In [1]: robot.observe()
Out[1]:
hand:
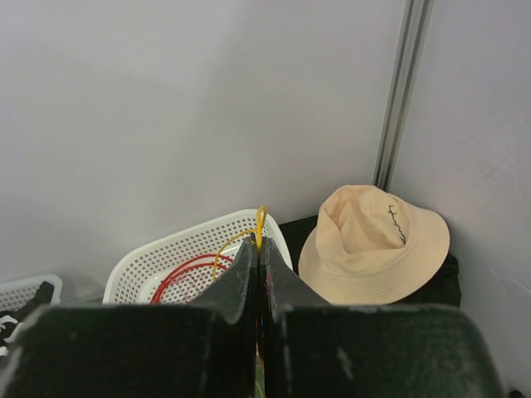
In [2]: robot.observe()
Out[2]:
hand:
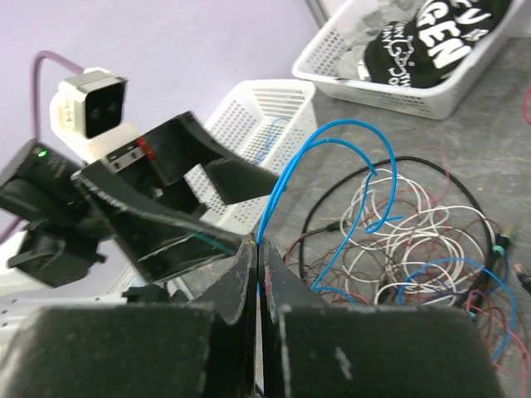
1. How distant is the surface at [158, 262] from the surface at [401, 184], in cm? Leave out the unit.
40.9
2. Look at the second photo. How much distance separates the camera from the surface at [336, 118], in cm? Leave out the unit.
68.1
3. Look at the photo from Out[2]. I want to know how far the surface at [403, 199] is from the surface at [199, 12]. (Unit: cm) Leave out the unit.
57.1
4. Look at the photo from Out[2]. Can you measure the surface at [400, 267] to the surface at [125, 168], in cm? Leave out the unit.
37.0
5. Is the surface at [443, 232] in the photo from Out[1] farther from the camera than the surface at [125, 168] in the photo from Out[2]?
Yes.
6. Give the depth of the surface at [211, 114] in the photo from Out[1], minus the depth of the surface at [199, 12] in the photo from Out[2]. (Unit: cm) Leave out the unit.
-15.1
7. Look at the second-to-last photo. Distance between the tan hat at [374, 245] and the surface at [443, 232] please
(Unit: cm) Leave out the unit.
12.2
